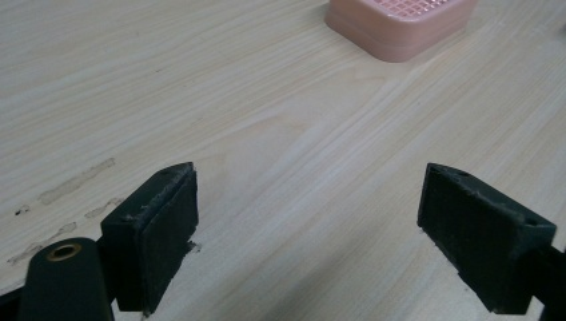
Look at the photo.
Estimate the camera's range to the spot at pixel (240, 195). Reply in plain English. I'd estimate 15.6 cm.
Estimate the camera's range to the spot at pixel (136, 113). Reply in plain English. I'd estimate 18.5 cm.
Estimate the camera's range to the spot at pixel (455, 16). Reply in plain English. I'd estimate 23.5 cm.
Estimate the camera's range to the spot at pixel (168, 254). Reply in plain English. I'd estimate 7.7 cm.
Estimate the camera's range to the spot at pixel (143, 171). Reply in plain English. I'd estimate 16.1 cm.
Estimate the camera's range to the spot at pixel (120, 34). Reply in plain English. I'd estimate 23.1 cm.
